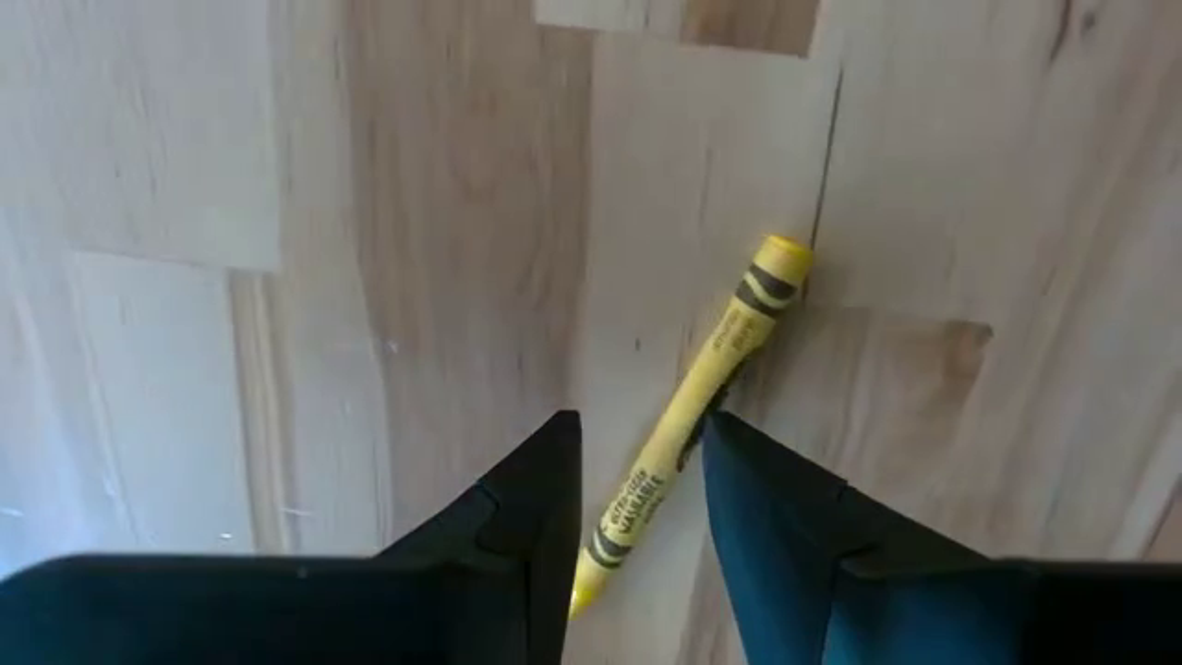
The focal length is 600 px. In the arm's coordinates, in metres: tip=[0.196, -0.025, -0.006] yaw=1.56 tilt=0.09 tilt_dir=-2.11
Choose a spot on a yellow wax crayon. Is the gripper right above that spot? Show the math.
Yellow wax crayon: pixel (687, 411)
Going straight down, the gripper lands at: (650, 425)
Error right in the image: about 0.007 m
Error up in the image: about 0.004 m
Image right, in the arm's axes = (cos(yaw), sin(yaw)) = (cos(1.56), sin(1.56)) = (0.011, 1.000)
Image up, in the arm's axes = (-sin(yaw), cos(yaw)) = (-1.000, 0.011)
Move = error right * image right + error up * image up = 0.007 * (0.011, 1.000) + 0.004 * (-1.000, 0.011) = (-0.004, 0.007) m
Target = tip + move = (0.196, -0.025) + (-0.004, 0.007) = (0.192, -0.018) m
Distance to move = sqrt((-0.004)^2 + 0.007^2) = 0.008 m
Lined up (within 0.02 m)? 0.008 < 0.02, so yes
